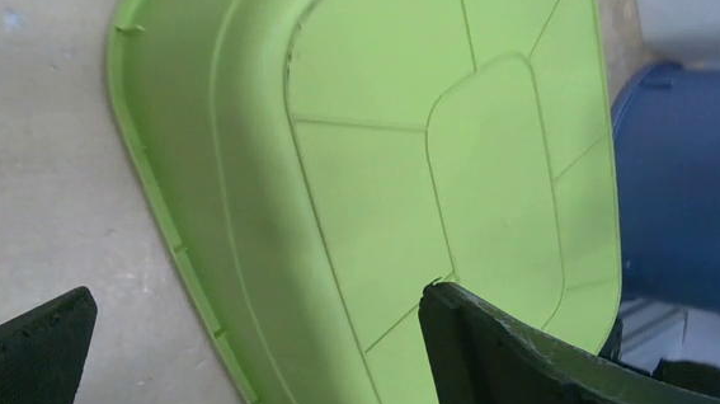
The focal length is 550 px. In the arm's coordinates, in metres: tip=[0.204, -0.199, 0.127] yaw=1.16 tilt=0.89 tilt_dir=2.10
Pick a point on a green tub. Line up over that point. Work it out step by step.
Green tub: pixel (360, 98)
Going straight down, the gripper lands at: (122, 225)
Error right in the picture ≈ 0.066 m
Error up in the picture ≈ 0.055 m
Picture right, in the arm's axes = (cos(yaw), sin(yaw)) = (cos(1.16), sin(1.16)) = (0.399, 0.917)
Picture up, in the arm's axes = (-sin(yaw), cos(yaw)) = (-0.917, 0.399)
Move = error right × picture right + error up × picture up = 0.066 × (0.399, 0.917) + 0.055 × (-0.917, 0.399) = (-0.024, 0.082) m
New position = tip + move = (0.204, -0.199) + (-0.024, 0.082) = (0.180, -0.117) m
Length of the move = √((-0.024)² + 0.082²) = 0.085 m
Lined up already (within 0.02 m)? 0.085 ≥ 0.02, so no
